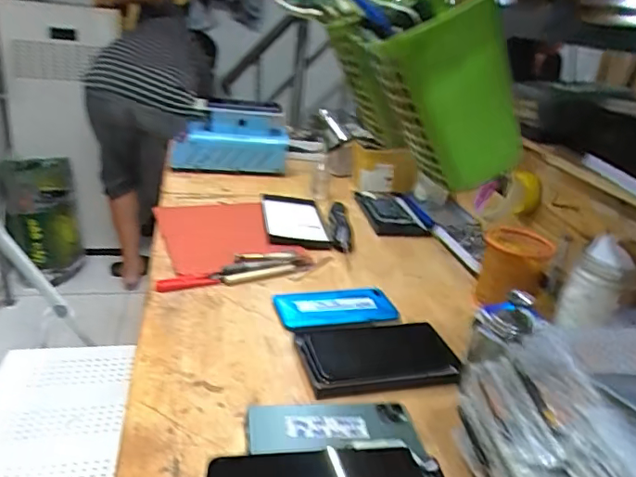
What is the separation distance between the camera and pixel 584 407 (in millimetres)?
348

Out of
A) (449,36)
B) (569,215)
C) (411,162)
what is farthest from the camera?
(411,162)

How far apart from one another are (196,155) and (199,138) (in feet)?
0.114

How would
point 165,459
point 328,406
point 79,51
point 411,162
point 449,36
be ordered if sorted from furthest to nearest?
1. point 79,51
2. point 411,162
3. point 328,406
4. point 165,459
5. point 449,36

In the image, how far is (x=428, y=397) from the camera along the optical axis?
1.736 ft

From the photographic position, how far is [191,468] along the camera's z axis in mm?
425

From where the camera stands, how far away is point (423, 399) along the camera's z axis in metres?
0.527

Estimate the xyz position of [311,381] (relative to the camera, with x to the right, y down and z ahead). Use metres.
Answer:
(-0.007, 0.146, 0.530)

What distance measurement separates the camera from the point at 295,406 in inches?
19.40

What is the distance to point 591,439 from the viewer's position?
0.331 m

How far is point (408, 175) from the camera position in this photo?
3.341ft

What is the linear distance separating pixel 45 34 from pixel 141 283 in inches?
33.77

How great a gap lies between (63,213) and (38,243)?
0.143m

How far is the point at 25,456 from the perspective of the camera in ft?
2.524

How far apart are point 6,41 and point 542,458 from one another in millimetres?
1867

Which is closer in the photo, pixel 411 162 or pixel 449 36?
pixel 449 36

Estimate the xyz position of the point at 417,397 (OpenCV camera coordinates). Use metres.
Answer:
(0.102, 0.162, 0.529)

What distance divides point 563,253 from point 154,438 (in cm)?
57.1

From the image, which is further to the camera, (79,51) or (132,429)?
(79,51)

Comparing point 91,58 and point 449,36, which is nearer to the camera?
point 449,36

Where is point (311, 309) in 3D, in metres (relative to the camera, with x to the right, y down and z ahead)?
(-0.008, 0.089, 0.648)

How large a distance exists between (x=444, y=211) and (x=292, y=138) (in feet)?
1.323

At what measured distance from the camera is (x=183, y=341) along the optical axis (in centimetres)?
57.3
